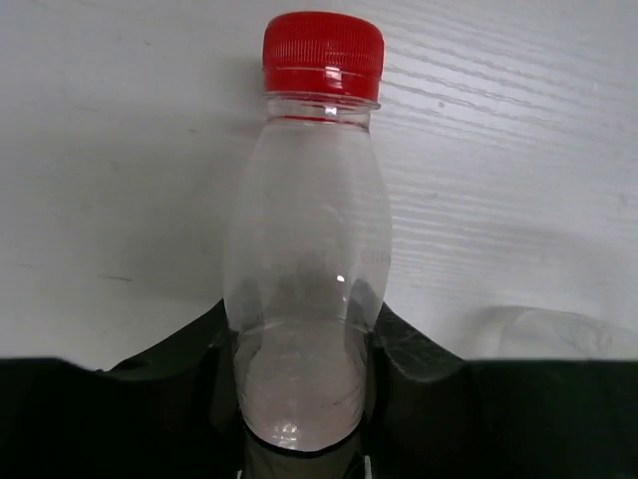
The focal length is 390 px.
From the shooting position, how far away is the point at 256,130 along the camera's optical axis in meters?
0.140

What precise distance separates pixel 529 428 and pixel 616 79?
165 mm

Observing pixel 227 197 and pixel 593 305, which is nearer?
pixel 227 197

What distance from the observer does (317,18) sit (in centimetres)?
8.9

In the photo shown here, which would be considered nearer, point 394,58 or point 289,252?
point 289,252

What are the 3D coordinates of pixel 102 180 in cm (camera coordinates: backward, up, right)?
(-14.1, 2.4, -8.0)

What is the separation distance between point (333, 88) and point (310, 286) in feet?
0.156

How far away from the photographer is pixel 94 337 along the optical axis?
0.158 m

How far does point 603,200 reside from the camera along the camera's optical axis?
15.6cm

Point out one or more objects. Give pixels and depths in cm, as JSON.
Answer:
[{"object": "red-capped bottle", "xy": [309, 200], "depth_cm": 9.5}]

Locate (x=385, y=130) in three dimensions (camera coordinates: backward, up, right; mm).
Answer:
(-143, 42, 23)

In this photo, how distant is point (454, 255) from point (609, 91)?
83 millimetres

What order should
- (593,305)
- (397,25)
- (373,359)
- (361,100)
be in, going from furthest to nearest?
(593,305) > (397,25) > (361,100) > (373,359)

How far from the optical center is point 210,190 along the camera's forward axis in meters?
0.145

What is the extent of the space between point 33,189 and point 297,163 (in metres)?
0.109

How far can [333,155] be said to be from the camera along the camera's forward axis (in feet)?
0.321

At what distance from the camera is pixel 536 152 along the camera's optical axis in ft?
0.489

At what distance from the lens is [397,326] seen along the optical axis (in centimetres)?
9.6
